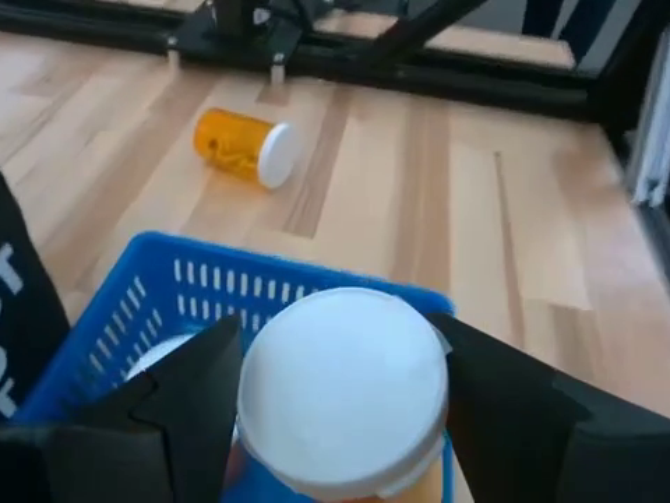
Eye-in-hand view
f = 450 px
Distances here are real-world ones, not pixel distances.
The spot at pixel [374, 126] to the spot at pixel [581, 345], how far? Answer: 24.6 centimeters
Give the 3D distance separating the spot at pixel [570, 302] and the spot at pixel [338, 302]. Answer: 24.4 centimeters
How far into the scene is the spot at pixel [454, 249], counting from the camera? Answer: 31.6 centimeters
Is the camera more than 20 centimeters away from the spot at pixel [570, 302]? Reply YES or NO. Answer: YES
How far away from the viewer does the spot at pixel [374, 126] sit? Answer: 41.6 centimeters
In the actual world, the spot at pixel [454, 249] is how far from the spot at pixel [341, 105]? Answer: 19.8 centimeters
